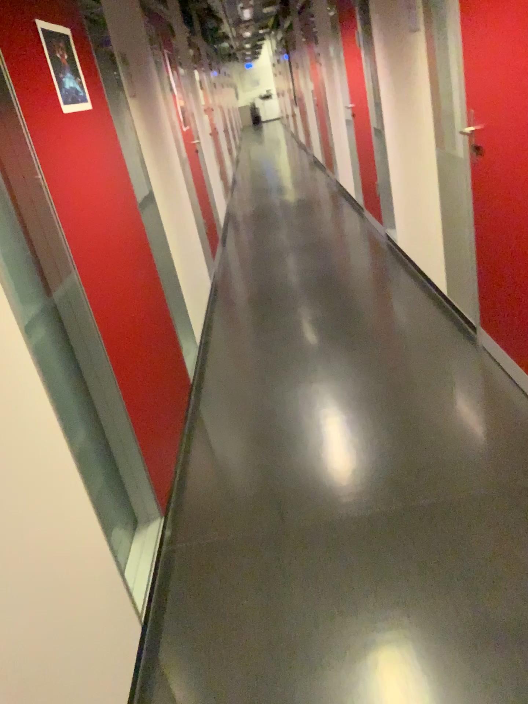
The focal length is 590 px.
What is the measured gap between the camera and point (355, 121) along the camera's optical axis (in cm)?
485

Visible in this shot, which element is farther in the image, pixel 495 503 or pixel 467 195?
pixel 467 195

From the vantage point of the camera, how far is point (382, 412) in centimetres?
261

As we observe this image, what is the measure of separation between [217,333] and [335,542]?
83.4 inches

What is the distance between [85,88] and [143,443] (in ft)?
4.48

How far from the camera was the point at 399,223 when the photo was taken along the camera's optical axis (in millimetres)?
4117

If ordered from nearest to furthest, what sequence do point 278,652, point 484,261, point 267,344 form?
point 278,652 → point 484,261 → point 267,344

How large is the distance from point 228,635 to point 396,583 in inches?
20.3

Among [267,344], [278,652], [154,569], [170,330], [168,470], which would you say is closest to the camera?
[278,652]

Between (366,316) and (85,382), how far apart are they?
2136 mm

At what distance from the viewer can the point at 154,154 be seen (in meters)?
3.55

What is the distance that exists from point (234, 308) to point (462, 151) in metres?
2.07

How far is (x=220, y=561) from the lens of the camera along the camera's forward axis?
1.99 meters

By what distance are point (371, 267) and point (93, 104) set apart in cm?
269

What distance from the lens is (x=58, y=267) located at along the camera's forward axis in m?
1.73

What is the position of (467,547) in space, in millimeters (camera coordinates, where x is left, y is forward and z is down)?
(-634, 1822, 628)

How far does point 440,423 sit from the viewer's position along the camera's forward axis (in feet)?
8.01

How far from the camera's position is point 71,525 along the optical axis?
1.39 m

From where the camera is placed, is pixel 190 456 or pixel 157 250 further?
pixel 157 250

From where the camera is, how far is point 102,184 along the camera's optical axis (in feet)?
7.38

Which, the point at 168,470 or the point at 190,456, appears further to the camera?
the point at 190,456

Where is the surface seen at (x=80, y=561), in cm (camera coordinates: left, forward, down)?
(43, 140, 52)

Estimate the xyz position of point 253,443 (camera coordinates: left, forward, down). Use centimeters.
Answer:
(4, 260, 44)
